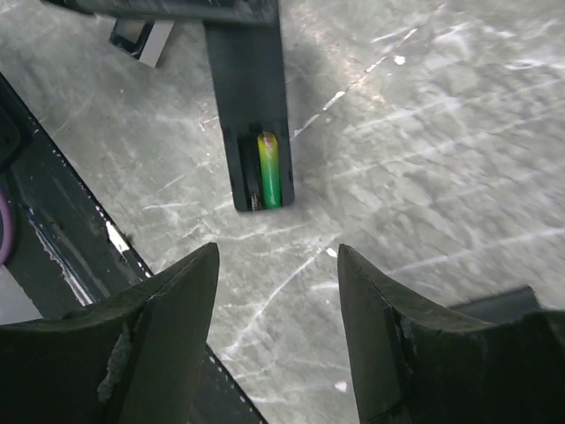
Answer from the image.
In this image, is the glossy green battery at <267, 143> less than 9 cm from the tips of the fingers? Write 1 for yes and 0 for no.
1
